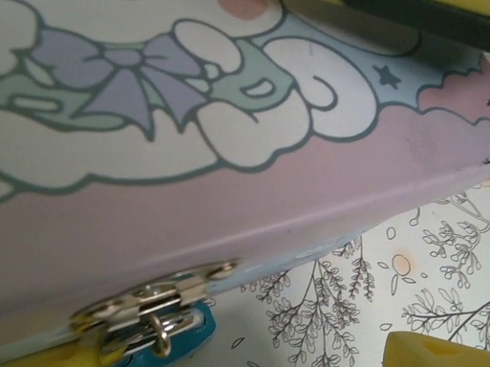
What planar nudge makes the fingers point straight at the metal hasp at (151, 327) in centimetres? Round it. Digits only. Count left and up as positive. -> (+2, +2)
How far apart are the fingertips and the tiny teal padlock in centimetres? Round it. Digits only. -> 2
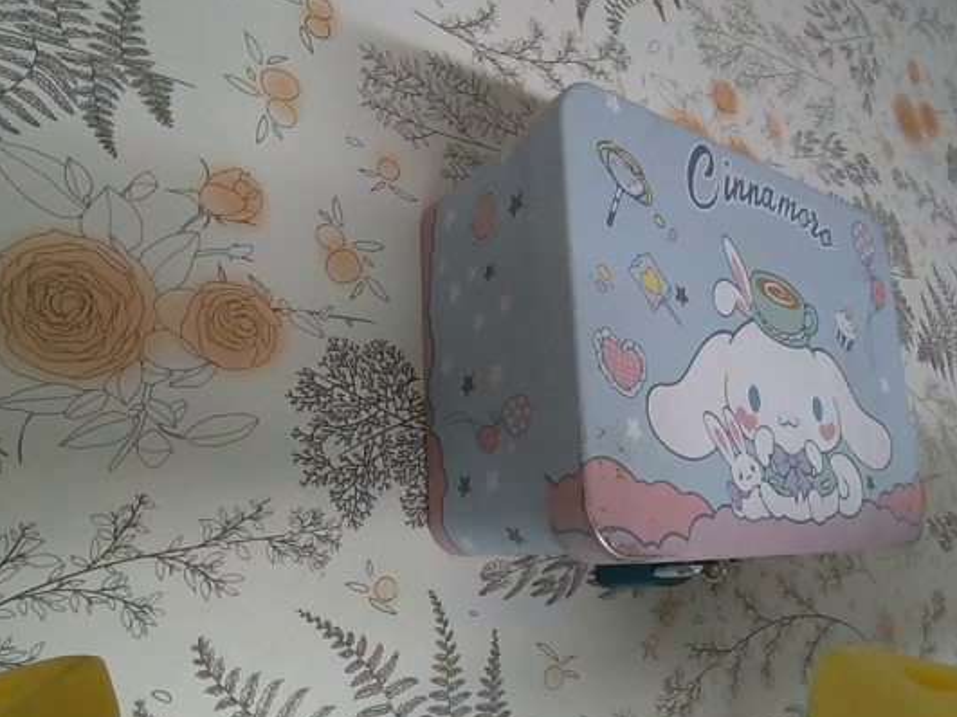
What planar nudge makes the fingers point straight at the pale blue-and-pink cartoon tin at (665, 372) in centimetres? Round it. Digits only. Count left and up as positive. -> (-6, +0)
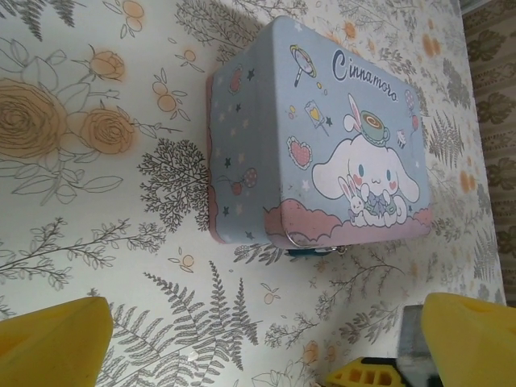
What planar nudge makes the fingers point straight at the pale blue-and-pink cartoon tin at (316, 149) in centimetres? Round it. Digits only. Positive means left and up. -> (-3, +2)
